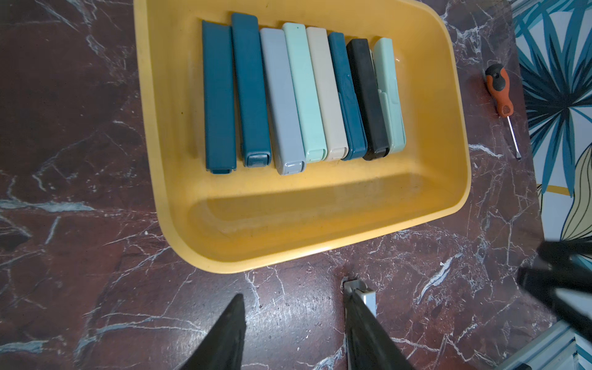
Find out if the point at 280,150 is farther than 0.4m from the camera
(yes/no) no
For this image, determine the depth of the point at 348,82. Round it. about 0.25m
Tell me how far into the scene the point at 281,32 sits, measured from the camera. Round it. about 0.22m
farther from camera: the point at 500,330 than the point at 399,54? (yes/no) yes
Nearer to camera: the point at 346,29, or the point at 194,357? the point at 194,357
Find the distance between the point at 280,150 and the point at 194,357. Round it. about 0.17m
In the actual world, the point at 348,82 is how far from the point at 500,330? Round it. about 0.51m
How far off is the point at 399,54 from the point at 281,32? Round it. about 0.19m
